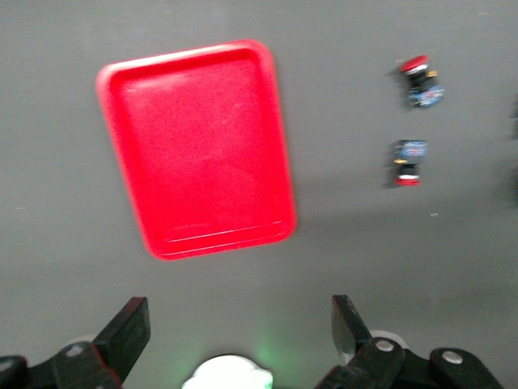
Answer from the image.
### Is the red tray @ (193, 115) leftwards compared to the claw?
Yes.

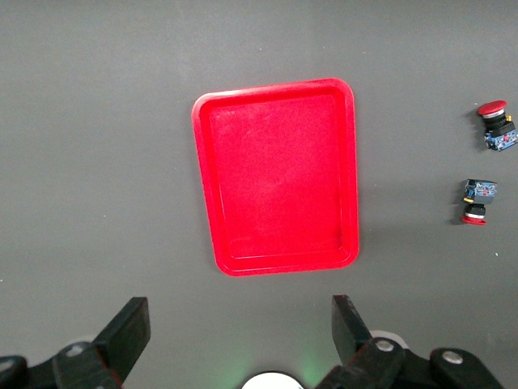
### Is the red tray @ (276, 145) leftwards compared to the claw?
No.

